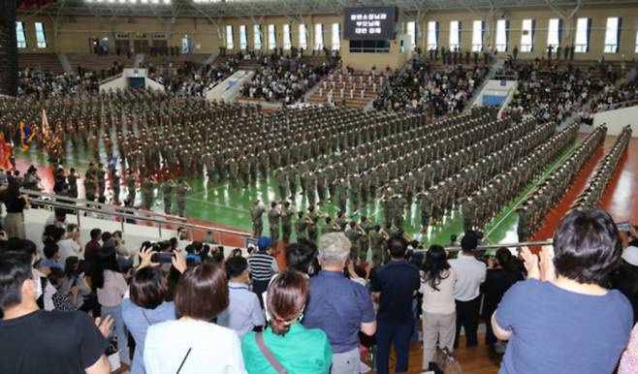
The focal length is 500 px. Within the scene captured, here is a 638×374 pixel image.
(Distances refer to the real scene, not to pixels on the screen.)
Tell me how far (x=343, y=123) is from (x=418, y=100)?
373 inches

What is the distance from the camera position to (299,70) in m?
36.2

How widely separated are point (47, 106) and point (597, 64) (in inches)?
1166

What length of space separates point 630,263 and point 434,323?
1413mm

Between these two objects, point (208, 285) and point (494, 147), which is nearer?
point (208, 285)

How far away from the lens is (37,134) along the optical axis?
62.1 feet

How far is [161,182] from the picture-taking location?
49.4 feet

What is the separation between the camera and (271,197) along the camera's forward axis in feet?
46.5

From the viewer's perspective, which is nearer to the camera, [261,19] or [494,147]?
[494,147]

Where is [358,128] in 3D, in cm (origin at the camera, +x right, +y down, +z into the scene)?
(164, -246, 2112)

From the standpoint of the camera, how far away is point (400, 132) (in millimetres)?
22578

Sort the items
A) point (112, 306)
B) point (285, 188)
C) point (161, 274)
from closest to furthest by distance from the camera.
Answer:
point (161, 274)
point (112, 306)
point (285, 188)

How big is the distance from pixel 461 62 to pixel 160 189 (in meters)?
25.5

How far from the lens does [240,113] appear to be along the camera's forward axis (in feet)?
84.2

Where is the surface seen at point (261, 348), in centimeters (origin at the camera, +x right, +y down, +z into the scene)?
(-25, 69, 216)

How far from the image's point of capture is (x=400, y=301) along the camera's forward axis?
3.65 metres

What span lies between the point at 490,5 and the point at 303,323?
114 feet

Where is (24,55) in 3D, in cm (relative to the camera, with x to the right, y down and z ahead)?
(-2227, -994, 3819)

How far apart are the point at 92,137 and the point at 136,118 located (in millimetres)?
6580

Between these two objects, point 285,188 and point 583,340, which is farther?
point 285,188

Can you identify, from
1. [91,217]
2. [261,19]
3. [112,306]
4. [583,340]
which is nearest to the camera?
[583,340]

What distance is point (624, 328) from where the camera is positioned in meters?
1.88

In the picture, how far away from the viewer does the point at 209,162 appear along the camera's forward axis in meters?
15.0
